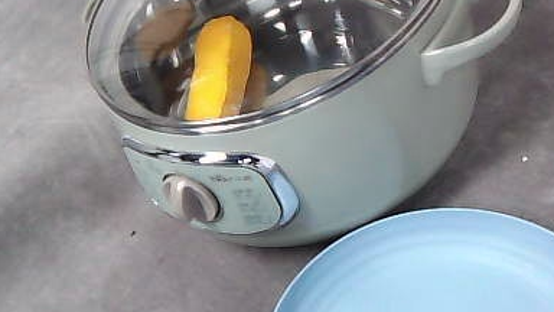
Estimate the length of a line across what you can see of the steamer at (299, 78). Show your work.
True size ≈ 24.7 cm
Edge pixels: (90, 78), (478, 78)
Size in pixels = 478 − 90 = 388 px
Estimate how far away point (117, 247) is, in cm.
52.1
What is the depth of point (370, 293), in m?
0.411
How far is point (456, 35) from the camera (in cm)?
35.5
